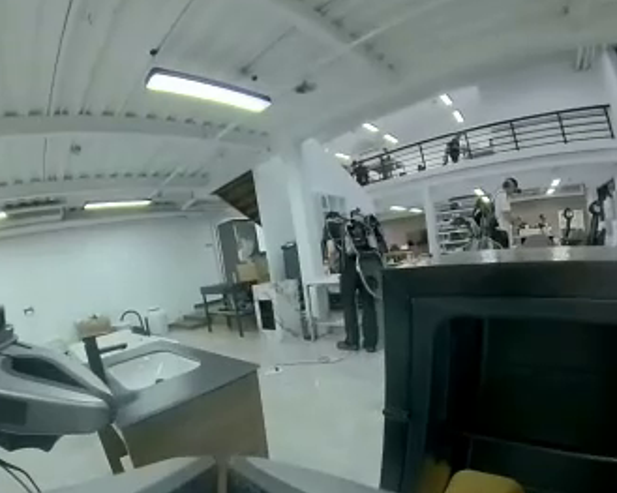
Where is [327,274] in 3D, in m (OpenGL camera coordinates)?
(0.250, -0.360, -3.782)

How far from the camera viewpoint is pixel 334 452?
1384 mm

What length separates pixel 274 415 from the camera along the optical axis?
1.820 metres

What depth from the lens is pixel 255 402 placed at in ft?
2.829

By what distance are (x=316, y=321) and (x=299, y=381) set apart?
1253mm

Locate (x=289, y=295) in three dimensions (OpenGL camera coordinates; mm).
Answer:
(-236, -642, -3776)

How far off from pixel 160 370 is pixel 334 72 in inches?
124.35

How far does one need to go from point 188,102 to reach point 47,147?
1.682 m

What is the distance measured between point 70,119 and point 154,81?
1.160 meters

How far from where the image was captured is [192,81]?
2.030m

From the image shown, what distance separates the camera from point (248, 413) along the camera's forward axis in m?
0.833

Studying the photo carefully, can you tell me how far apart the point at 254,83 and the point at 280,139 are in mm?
1183

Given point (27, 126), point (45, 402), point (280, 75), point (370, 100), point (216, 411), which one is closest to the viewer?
point (45, 402)

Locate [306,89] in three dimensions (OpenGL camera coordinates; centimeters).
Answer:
(3.6, 142.5, -257.0)

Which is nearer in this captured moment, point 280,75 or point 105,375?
point 105,375

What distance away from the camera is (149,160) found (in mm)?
3711

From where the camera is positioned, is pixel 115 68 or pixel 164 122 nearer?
pixel 115 68

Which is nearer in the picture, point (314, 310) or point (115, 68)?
point (115, 68)

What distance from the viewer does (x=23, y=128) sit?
1.771 meters

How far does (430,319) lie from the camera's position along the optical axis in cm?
18.9

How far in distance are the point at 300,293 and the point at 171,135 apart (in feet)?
8.361

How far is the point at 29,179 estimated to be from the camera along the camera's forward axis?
8.844 feet

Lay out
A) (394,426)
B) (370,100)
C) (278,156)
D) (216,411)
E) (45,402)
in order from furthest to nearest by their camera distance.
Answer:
1. (278,156)
2. (370,100)
3. (216,411)
4. (394,426)
5. (45,402)
